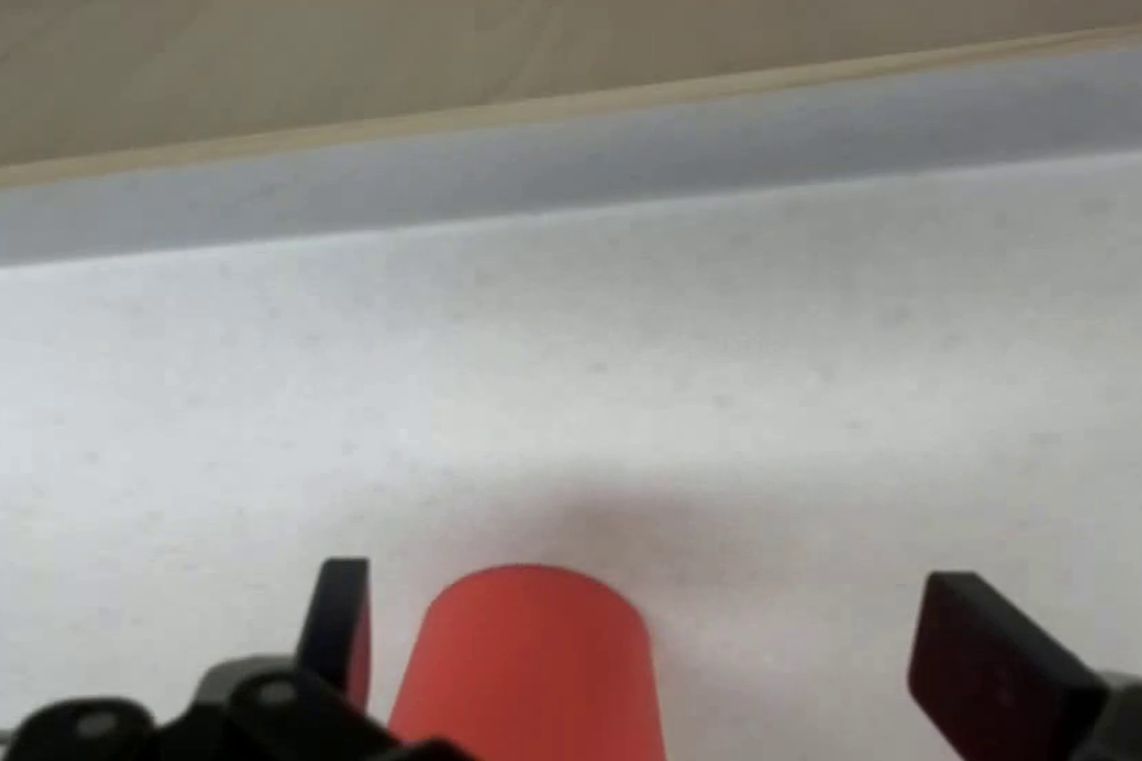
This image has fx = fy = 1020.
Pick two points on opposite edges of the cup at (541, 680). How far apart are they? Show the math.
True size: about 6.2 cm
Opposite edges: (422, 621), (664, 741)
Size in pixels = sqrt((664 - 422)^2 + (741 - 621)^2) = 270 px
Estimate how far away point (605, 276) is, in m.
0.19
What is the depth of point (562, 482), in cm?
22.7
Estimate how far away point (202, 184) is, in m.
0.19
